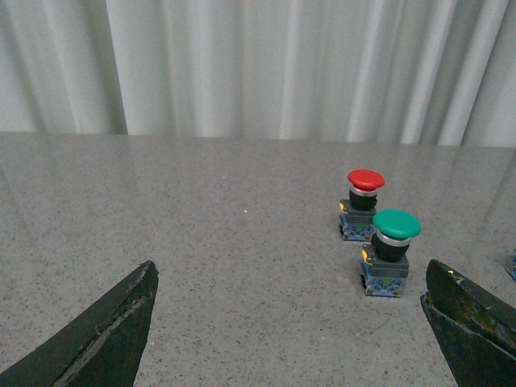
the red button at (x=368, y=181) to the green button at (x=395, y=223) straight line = 0.085 meters
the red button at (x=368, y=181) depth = 0.337 meters
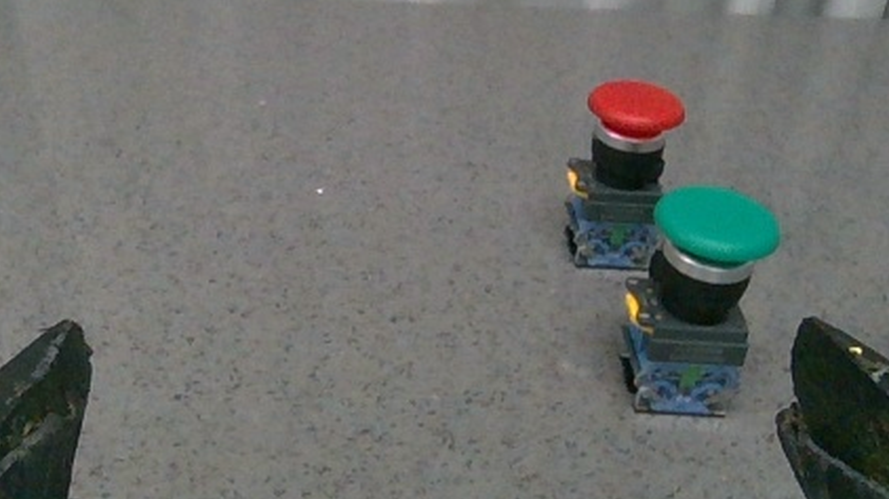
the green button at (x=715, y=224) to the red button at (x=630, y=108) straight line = 0.088 meters
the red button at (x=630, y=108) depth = 0.338 meters
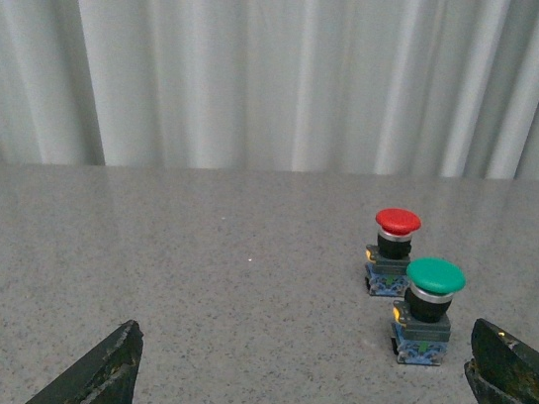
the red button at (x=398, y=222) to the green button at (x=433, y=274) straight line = 0.085 meters
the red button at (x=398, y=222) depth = 0.337 meters
